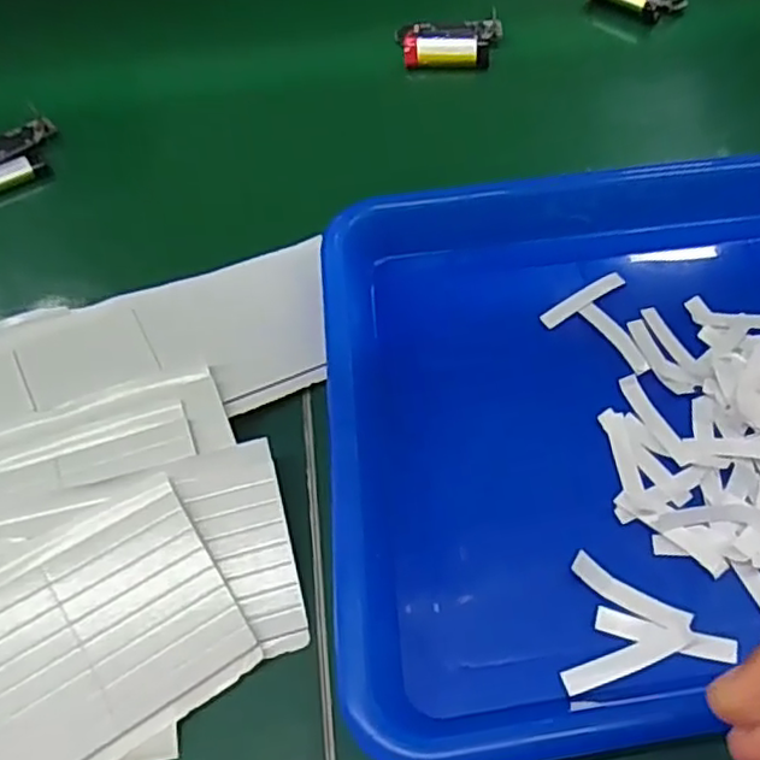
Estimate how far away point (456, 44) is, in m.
0.483
